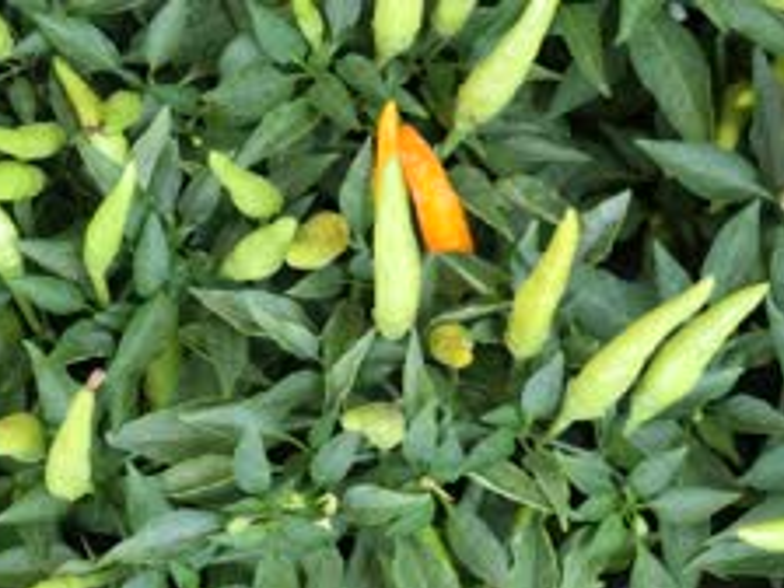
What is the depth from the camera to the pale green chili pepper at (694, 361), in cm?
95.0
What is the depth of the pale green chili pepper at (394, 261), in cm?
94.8
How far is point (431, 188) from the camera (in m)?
0.999
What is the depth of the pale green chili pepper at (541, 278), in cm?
95.1
